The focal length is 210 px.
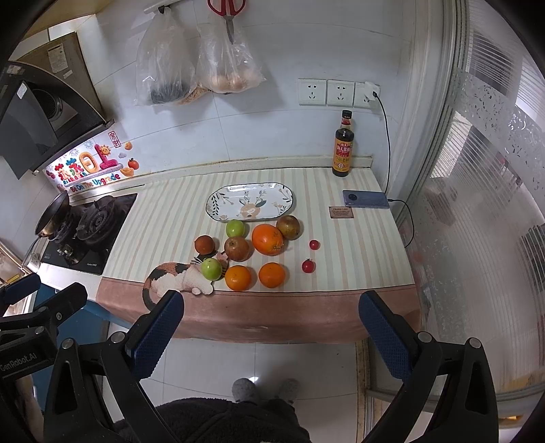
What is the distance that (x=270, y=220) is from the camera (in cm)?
63.2

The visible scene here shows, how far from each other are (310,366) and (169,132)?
4.343 feet

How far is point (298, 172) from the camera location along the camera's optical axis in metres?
0.756

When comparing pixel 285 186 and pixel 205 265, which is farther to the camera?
pixel 285 186

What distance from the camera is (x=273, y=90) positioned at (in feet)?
1.773

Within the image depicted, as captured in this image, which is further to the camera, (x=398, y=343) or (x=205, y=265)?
(x=205, y=265)

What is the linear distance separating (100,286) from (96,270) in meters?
0.078

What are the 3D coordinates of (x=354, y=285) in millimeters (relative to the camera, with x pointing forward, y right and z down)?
(488, 209, 134)

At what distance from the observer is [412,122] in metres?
0.453

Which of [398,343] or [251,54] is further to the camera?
[251,54]

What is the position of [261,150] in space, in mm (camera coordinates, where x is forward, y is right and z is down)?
(735, -34, -297)

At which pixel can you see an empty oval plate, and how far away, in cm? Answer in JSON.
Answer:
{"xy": [218, 201], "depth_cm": 68.9}

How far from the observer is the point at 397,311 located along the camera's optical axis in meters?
0.432

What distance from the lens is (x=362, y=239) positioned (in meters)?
0.563

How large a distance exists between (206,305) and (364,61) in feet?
2.682

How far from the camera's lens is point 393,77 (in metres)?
0.443

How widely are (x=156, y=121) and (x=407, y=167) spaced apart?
886 millimetres

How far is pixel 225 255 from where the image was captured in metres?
0.576
